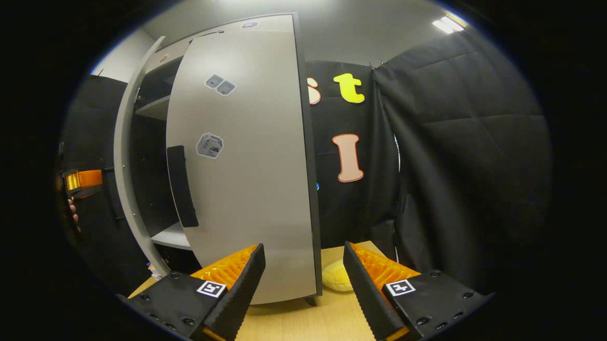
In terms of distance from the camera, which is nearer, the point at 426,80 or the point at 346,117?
the point at 426,80

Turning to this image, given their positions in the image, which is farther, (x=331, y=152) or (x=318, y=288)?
(x=331, y=152)

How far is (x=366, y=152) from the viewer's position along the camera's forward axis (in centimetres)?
98.0

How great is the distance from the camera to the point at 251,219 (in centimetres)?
26.0

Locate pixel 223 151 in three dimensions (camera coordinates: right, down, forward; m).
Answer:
(-0.125, -0.034, 0.238)

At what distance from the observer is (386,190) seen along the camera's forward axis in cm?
96.0

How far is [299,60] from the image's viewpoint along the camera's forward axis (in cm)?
26.9

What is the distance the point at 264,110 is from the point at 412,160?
2.846 ft

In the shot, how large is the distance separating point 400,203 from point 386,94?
2.681 feet

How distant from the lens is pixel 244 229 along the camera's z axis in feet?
0.843

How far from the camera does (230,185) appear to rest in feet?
0.805

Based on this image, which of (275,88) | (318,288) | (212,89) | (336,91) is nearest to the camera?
(212,89)

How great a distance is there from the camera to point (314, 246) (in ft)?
1.012

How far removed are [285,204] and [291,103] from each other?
0.669 ft

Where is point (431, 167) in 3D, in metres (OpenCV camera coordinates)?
(0.658, -0.022, 0.672)

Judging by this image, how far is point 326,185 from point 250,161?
72.2cm

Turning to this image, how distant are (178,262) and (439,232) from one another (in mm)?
1165

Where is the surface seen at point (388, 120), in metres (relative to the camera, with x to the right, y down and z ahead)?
(0.552, -0.379, 0.943)

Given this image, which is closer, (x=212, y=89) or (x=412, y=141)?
(x=212, y=89)

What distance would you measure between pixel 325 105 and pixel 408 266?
1256 mm

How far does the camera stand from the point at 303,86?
27.7 cm

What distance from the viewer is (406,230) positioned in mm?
822

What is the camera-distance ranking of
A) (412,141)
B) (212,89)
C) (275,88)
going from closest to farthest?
(212,89), (275,88), (412,141)
